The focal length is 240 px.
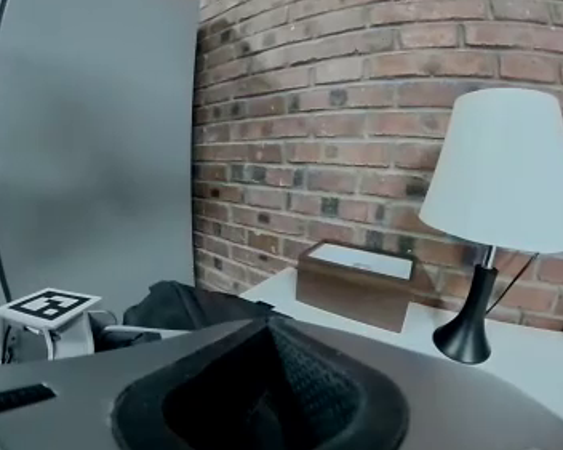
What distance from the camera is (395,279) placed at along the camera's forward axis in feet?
1.206

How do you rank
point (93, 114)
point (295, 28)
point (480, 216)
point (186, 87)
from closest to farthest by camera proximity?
1. point (480, 216)
2. point (93, 114)
3. point (295, 28)
4. point (186, 87)

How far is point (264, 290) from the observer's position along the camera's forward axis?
51.0 cm

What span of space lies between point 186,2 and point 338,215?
720 millimetres

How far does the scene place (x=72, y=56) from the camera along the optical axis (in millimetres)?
317

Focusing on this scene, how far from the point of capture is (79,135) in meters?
0.382

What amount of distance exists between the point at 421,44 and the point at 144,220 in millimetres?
736

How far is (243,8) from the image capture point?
530 mm

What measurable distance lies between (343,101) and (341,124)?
0.048 metres

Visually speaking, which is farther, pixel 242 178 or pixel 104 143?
pixel 242 178

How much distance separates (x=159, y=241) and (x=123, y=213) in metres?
0.131

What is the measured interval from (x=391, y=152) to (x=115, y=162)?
1.948 ft

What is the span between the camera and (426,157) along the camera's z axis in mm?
406

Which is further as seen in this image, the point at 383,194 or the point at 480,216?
the point at 383,194

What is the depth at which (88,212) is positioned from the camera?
17.23 inches

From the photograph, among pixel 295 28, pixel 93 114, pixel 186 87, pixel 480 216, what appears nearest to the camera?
pixel 480 216

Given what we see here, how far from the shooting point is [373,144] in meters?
0.452

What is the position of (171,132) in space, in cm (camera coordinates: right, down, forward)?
(-29.3, -24.6, 57.7)

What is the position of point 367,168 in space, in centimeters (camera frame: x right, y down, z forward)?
(17.6, -11.2, 47.1)

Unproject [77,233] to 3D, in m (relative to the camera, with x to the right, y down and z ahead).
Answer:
(-0.436, 0.027, 0.423)

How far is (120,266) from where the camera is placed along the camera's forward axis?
528 millimetres

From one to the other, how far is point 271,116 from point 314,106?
0.389ft

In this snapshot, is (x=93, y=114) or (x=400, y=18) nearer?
(x=400, y=18)
